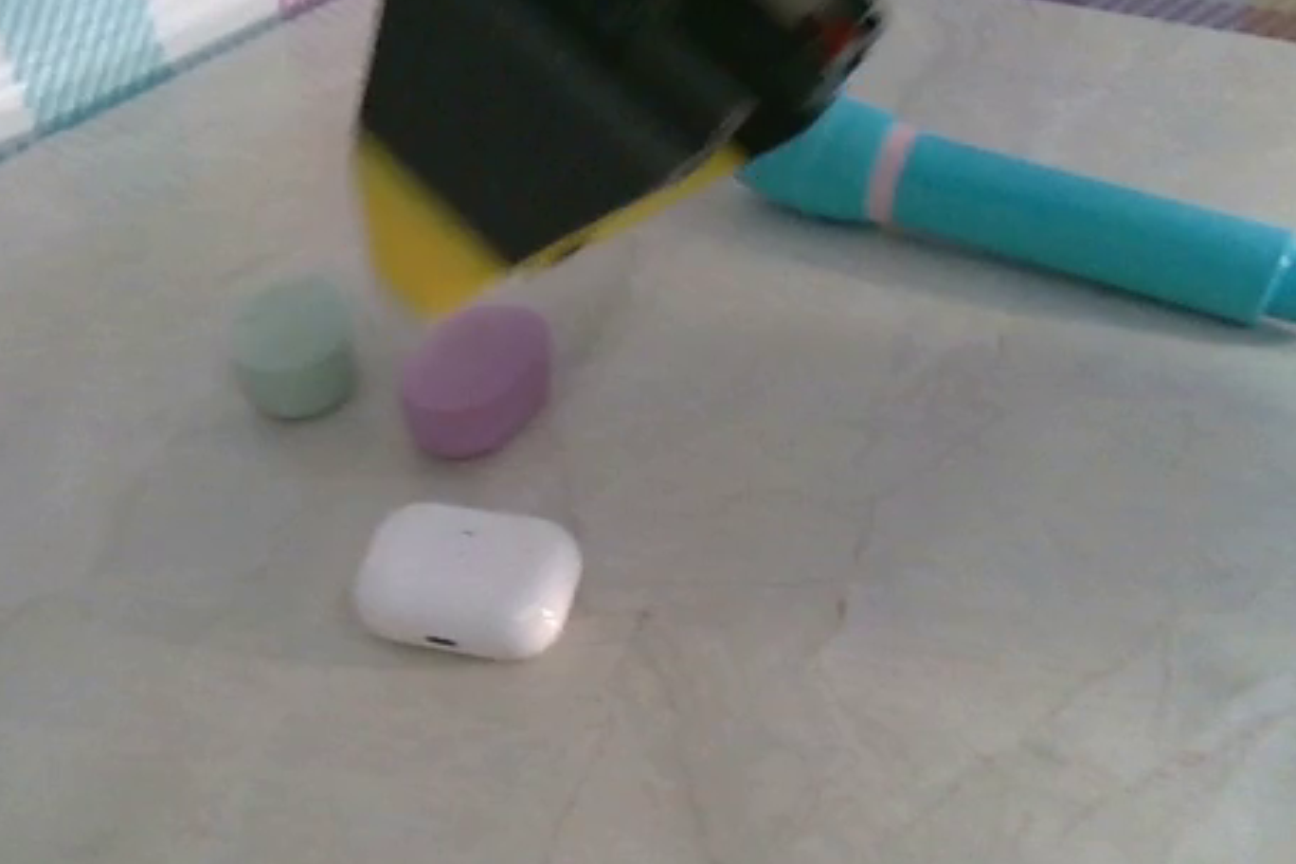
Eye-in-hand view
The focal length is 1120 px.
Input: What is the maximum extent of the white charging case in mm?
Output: 57 mm
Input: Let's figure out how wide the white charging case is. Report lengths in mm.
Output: 40 mm
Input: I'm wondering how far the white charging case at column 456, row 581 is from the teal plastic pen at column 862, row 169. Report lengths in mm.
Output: 240 mm
